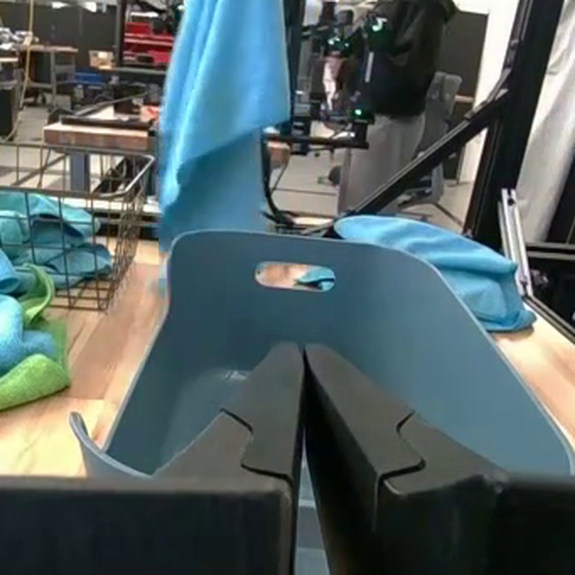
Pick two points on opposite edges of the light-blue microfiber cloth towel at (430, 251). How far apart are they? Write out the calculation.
True size ≈ 21.3 cm
Endpoints: (373, 216), (535, 317)
Size in pixels = √((535 − 373)² + (317 − 216)²) = 191 px
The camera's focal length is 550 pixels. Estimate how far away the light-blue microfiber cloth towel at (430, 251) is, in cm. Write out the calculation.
Depth = focal length × true size ÷ size in pixels = 550 × 21.3 ÷ 191 = 61.3 cm
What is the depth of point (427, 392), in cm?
35.4
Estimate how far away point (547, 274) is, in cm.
79.3
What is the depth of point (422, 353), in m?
0.372
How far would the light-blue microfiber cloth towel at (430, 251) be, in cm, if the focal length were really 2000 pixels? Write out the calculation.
Depth = focal length × true size ÷ size in pixels = 2000 × 21.3 ÷ 191 = 223.0 cm
